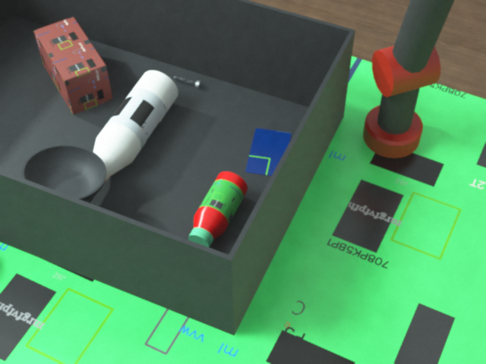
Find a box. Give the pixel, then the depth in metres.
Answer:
(74, 65), 1.152 metres

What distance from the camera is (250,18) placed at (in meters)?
1.11

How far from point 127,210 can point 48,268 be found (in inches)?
5.20

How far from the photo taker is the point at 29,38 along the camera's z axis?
1.30 meters

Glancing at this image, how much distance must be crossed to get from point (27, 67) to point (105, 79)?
0.540 ft

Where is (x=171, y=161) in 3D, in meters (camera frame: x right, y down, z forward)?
(-0.103, -0.029, 1.130)

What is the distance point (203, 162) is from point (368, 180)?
23.6 centimetres

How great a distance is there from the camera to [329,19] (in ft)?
8.79

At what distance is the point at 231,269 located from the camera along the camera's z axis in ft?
2.76

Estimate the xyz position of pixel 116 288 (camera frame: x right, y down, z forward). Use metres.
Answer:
(-0.162, 0.136, 1.003)

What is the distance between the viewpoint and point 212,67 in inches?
47.99

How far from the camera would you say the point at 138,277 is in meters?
0.95

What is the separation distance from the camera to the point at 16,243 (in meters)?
1.03

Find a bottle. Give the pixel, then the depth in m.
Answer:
[135,121], 1.104 m

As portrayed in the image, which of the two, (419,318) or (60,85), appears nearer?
(419,318)

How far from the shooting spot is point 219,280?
2.861 ft

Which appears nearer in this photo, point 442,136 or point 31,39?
point 442,136

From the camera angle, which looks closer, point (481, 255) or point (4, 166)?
point (481, 255)

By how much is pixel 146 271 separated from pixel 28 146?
1.109ft
